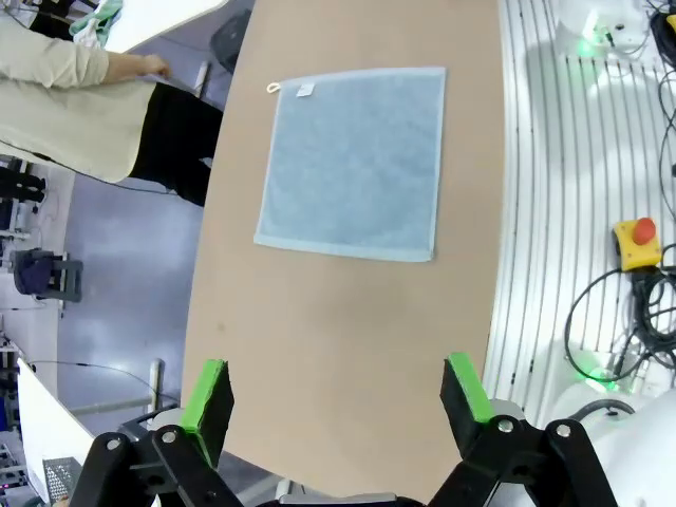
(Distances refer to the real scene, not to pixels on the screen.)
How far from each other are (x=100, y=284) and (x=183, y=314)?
0.993m

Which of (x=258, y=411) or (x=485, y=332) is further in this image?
(x=258, y=411)

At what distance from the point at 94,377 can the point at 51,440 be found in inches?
58.64

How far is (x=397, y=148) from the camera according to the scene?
616mm

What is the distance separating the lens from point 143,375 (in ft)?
7.018

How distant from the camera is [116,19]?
4.071ft

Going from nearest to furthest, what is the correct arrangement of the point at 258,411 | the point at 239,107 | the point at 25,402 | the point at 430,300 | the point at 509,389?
the point at 430,300 < the point at 509,389 < the point at 258,411 < the point at 239,107 < the point at 25,402

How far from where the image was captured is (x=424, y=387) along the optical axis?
553mm

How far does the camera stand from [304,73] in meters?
0.721

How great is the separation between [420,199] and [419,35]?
12.78 inches

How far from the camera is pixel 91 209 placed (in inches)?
104.22

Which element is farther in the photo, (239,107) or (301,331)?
(239,107)

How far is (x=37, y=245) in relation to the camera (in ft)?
10.013

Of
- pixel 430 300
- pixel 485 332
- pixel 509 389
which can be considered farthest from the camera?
pixel 509 389

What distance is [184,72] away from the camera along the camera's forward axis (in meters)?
2.297

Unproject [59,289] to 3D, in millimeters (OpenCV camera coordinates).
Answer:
(-2316, 251, 2624)

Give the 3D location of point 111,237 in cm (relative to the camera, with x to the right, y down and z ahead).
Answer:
(-162.6, -16.5, 244.8)

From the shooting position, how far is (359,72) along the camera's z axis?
66.5 centimetres

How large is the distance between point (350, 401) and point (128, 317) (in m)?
2.167

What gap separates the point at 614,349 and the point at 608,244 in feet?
0.614

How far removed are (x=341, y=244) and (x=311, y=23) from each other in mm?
507

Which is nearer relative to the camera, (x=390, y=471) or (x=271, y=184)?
(x=390, y=471)

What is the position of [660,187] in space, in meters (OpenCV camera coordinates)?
(0.607, -0.135, 0.521)
